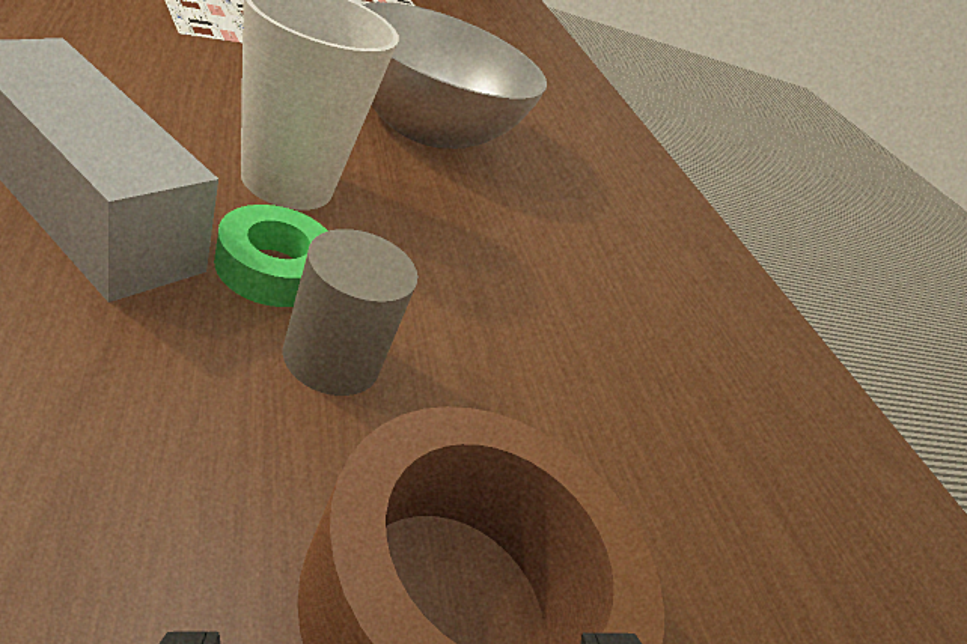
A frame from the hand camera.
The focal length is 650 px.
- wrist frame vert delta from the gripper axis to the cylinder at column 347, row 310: up 0.7 cm
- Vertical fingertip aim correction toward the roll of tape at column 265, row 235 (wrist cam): up
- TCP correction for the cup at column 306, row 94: left 4.7 cm, up 8.5 cm
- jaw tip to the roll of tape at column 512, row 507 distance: 13.9 cm
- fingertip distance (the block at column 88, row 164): 23.6 cm
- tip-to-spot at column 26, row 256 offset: left 16.9 cm, up 1.8 cm, forward 20.1 cm
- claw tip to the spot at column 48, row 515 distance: 15.3 cm
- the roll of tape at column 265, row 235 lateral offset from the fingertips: left 7.0 cm
